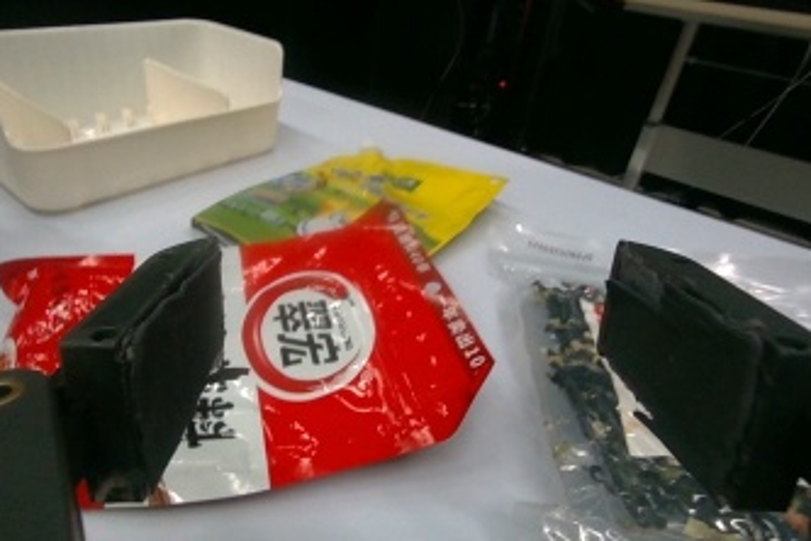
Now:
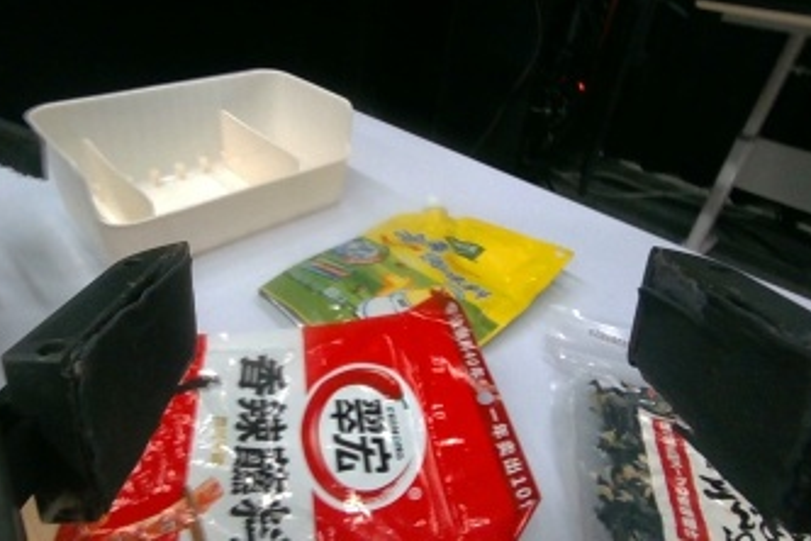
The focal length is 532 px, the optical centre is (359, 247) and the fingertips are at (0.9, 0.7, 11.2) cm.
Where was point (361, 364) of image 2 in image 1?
[305, 272]
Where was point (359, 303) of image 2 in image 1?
[298, 223]
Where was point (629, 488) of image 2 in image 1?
[578, 356]
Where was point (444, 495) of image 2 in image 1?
[396, 375]
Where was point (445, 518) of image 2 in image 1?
[399, 394]
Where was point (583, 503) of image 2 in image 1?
[536, 372]
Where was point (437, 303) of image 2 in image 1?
[380, 211]
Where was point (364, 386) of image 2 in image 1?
[308, 290]
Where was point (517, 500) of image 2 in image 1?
[471, 368]
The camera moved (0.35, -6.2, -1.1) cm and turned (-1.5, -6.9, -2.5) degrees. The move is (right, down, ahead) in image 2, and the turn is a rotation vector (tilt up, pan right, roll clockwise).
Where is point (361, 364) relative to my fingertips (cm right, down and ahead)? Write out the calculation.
Same point in image 1: (305, 272)
Lens distortion: small
Without the rotation = (305, 272) rotated by (1.5, 6.9, 2.5) degrees = (369, 257)
Shift in y = 257 - 364 = -107 px
Pixels from centre = 257 - 247 = 10 px
Depth = (focal length * move down - pixels from centre * move ahead) / shift = (532 * (-6.2) - 10 * (-1.1)) / (-107) = (-3298.4 - (-11)) / (-107) = -3287.4 / (-107) = 30.7 cm
Right of the camera = (x - centre x) * depth / focal length = (361 - 359) * 30.7 / 532 = 0.1 cm
Down from the camera = (y - centre y) * depth / focal length = (364 - 247) * 30.7 / 532 = 6.8 cm
Offset = (right, down, depth) - fingertips = (0.1, 6.8, 30.7) - (0.9, 0.7, 11.2) = (-0.8, 6.1, 19.5) cm
Between the fingers? no
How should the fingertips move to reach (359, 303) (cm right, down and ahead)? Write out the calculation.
Same point in image 1: (298, 223)
Lens distortion: small
Without the rotation = (298, 223) rotated by (1.5, 6.9, 2.5) degrees = (364, 208)
Shift in y = 208 - 303 = -95 px
Pixels from centre = 208 - 247 = -39 px
Depth = (focal length * move down - pixels from centre * move ahead) / shift = (532 * (-6.2) - (-39) * (-1.1)) / (-95) = (-3298.4 - 42.9) / (-95) = -3341.3 / (-95) = 35.2 cm
Right of the camera = (x - centre x) * depth / focal length = (359 - 359) * 35.2 / 532 = 0.0 cm
Down from the camera = (y - centre y) * depth / focal length = (303 - 247) * 35.2 / 532 = 3.7 cm
Offset = (right, down, depth) - fingertips = (0.0, 3.7, 35.2) - (0.9, 0.7, 11.2) = (-0.9, 3.0, 24.0) cm
Between the fingers? no
